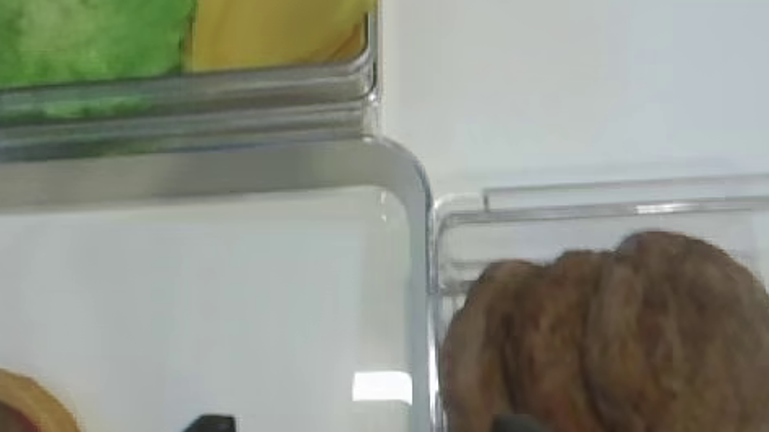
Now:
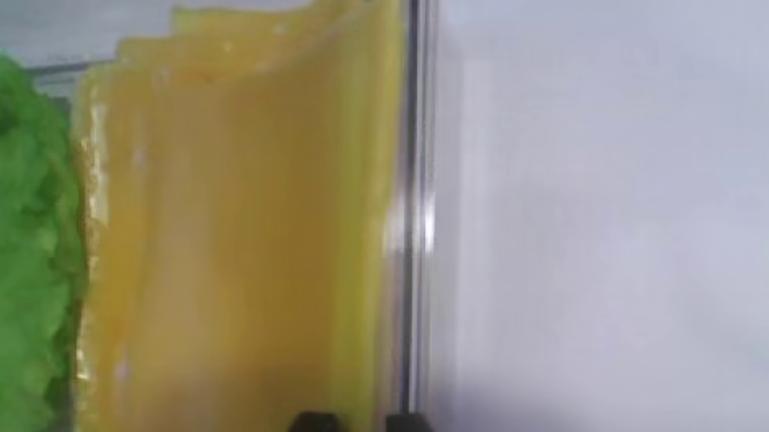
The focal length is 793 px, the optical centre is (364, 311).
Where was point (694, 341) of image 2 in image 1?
[502, 53]
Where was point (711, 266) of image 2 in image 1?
[507, 23]
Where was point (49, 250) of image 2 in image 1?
out of view
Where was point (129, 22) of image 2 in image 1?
out of view
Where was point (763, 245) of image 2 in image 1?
[528, 13]
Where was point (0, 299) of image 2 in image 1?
[153, 11]
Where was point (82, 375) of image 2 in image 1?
[201, 42]
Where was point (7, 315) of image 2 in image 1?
[157, 17]
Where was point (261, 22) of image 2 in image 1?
out of view
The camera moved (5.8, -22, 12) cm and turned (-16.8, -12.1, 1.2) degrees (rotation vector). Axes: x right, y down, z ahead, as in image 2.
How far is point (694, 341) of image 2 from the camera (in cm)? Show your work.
Same point in image 1: (502, 53)
Lens distortion: small
Without the rotation = (502, 53) rotated by (16.8, 12.1, -1.2) degrees = (715, -278)
Shift in y = -278 - 341 = -619 px
Pixels from centre = -278 - 311 = -589 px
Depth = (focal length * move down - pixels from centre * move ahead) / shift = (793 * (-22) - (-589) * 12) / (-619) = (-17446 - (-7068)) / (-619) = -10378 / (-619) = 16.8 cm
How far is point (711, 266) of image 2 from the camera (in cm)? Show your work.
Same point in image 1: (507, 23)
Lens distortion: small
Without the rotation = (507, 23) rotated by (16.8, 12.1, -1.2) degrees = (725, -323)
Shift in y = -323 - 266 = -589 px
Pixels from centre = -323 - 311 = -634 px
Depth = (focal length * move down - pixels from centre * move ahead) / shift = (793 * (-22) - (-634) * 12) / (-589) = (-17446 - (-7608)) / (-589) = -9838 / (-589) = 16.7 cm
